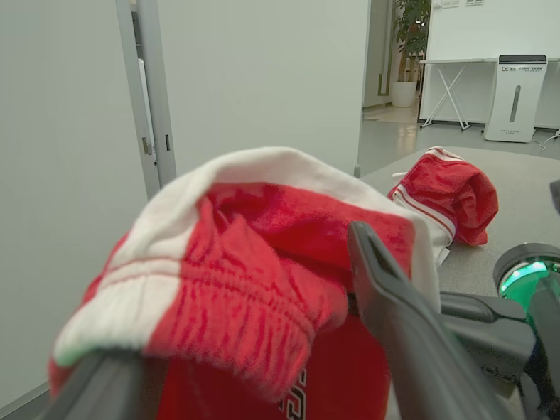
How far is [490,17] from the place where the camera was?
2.95 meters

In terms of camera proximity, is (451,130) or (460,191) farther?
(451,130)

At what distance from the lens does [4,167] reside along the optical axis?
0.51 metres

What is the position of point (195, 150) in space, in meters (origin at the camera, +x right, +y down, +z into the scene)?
(-0.195, -0.138, 0.799)

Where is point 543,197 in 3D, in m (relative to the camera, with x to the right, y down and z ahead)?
(0.532, -0.024, 0.708)

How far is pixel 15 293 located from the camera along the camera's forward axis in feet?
1.82

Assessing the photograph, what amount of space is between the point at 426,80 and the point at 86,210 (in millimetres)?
3646

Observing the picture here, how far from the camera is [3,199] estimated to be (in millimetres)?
520

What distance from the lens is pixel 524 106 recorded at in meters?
2.66

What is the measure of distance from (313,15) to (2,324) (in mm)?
1068

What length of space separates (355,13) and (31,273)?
123.6 centimetres

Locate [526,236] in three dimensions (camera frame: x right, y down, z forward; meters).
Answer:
(0.385, 0.041, 0.549)

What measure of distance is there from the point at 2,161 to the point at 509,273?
25.43 inches

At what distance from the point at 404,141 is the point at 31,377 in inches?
119.91

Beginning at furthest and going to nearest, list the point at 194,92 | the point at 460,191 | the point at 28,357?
the point at 194,92 → the point at 28,357 → the point at 460,191

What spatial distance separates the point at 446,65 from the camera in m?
3.37

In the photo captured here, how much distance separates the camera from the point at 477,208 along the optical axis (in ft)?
1.54

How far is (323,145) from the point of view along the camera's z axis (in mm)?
1239

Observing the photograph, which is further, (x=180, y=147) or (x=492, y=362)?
(x=180, y=147)

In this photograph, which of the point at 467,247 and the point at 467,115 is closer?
the point at 467,247

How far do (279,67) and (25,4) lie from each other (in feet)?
2.01

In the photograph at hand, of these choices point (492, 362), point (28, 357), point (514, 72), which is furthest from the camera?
point (514, 72)

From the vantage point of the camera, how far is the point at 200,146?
808mm
